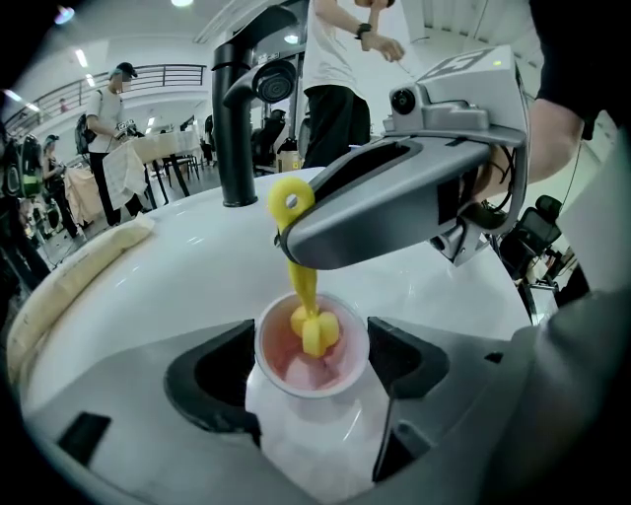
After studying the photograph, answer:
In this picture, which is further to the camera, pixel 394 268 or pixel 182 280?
pixel 394 268

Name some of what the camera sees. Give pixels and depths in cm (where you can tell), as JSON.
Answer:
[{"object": "white cup", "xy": [312, 373]}, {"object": "yellow brush", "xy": [301, 282], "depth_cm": 9.5}]

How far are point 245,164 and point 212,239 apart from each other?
9.1cm

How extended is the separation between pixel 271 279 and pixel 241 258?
31 millimetres

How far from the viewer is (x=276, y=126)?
69.51 inches

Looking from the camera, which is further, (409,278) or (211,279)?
(409,278)

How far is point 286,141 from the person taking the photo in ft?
6.080

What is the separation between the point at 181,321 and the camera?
66 millimetres

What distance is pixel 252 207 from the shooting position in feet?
0.560

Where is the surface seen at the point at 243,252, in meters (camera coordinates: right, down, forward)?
(-0.060, 0.003, 0.120)

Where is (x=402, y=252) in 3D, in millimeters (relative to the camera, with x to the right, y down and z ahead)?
(97, 4, 147)

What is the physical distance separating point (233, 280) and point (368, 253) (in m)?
0.092

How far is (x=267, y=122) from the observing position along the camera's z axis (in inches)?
67.03

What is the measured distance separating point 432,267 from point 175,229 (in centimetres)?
27.1

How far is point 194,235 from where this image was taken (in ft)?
0.392

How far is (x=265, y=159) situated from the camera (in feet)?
6.843

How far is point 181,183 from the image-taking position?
115.6 cm
